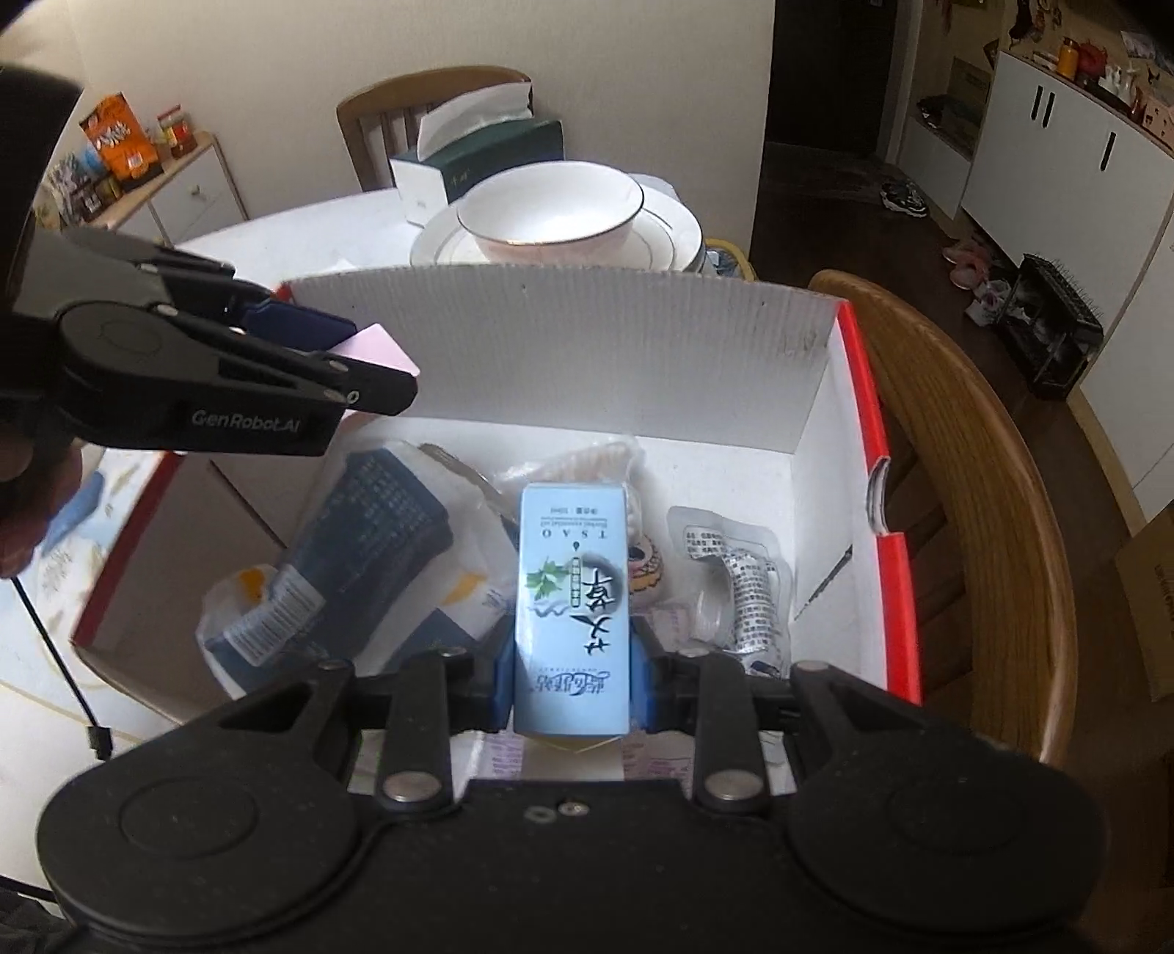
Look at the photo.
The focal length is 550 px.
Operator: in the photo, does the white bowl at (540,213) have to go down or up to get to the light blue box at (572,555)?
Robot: Down
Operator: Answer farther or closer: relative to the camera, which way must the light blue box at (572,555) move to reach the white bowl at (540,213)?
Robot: Farther
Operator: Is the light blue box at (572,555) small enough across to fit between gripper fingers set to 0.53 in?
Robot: No
